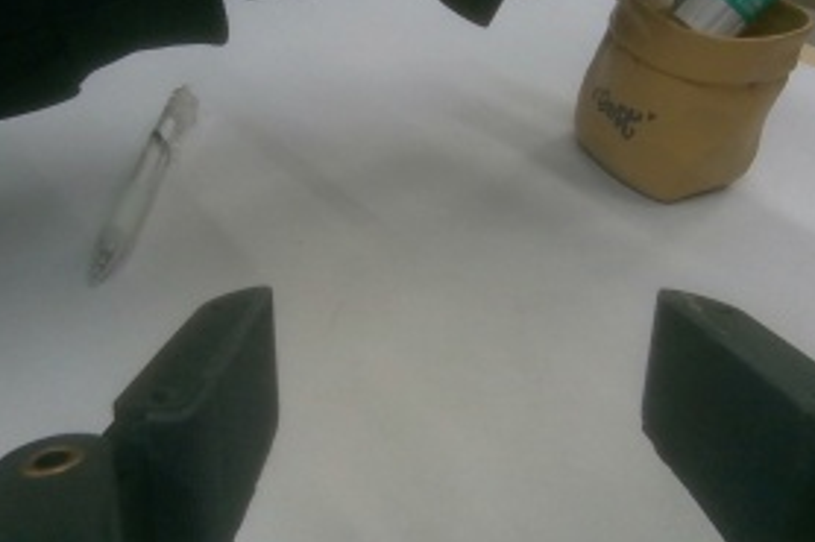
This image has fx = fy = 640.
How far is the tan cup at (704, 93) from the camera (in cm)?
26.7
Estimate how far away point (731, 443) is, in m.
0.079
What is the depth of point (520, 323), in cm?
23.1
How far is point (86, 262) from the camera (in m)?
0.246
